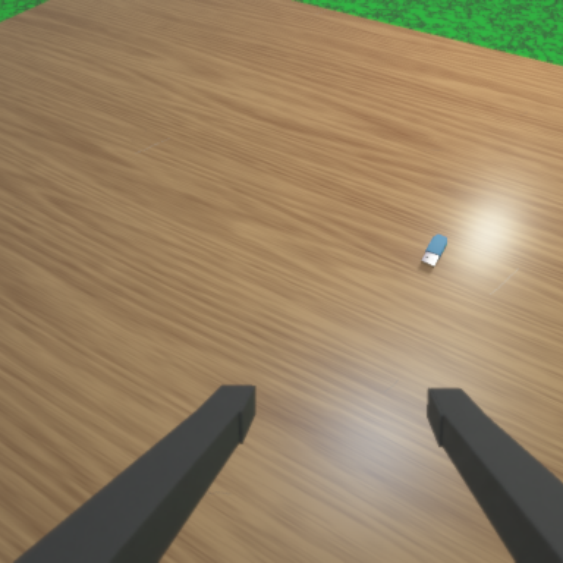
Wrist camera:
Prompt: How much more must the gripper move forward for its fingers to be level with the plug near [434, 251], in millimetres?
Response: 261

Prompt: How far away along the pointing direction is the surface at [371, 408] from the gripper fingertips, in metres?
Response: 0.166

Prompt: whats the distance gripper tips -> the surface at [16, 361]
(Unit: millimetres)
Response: 312

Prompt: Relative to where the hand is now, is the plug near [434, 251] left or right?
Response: right

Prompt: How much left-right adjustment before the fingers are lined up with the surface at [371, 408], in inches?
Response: right: 0.8

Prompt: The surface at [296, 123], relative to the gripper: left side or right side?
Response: left

